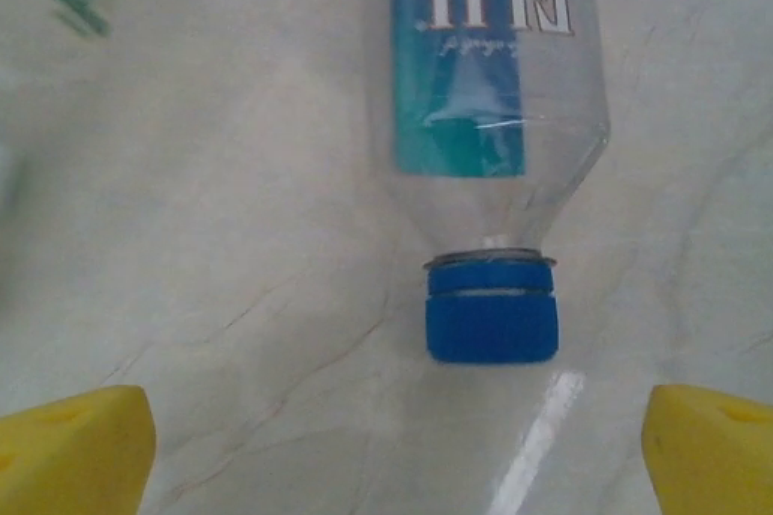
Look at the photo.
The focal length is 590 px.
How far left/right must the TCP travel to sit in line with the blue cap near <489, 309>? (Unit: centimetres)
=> Right by 2.0 centimetres.
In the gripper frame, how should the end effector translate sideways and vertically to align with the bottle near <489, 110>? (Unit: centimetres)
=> Right by 2.0 centimetres and up by 3.2 centimetres.
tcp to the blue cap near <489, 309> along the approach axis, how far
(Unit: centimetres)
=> About 3.6 centimetres.
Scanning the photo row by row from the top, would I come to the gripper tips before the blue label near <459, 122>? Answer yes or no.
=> No.
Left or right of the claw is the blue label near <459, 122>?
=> Right.
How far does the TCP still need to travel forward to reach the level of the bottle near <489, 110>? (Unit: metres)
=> About 0.057 metres.
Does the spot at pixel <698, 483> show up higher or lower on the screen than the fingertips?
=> Lower.
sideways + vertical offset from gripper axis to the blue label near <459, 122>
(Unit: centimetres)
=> Right by 1.4 centimetres and up by 3.0 centimetres.
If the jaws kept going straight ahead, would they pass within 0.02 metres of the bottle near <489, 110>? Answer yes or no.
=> No.
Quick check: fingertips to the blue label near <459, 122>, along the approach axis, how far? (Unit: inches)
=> About 2.2 inches.
